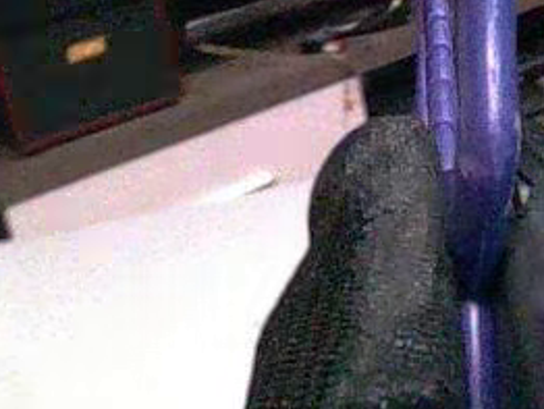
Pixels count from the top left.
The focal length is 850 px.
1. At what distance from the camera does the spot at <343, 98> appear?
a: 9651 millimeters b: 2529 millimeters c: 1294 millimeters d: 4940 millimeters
c
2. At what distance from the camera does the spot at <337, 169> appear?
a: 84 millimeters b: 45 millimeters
a
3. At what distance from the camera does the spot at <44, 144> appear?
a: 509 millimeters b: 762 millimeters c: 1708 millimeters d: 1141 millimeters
d
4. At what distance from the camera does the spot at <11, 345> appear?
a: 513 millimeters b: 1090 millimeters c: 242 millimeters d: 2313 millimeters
a
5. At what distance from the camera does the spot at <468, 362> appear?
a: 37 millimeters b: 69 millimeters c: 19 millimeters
b
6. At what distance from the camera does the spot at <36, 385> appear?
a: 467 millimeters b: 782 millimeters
a
